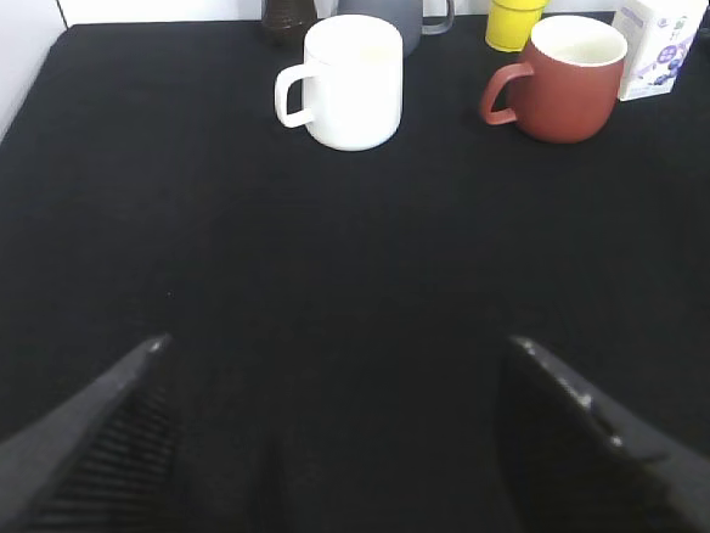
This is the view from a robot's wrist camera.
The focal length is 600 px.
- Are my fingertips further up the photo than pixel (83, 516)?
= yes
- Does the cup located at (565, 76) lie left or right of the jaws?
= right
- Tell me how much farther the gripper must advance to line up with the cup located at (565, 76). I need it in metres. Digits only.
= 0.388
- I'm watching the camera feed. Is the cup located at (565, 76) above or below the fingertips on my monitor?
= above
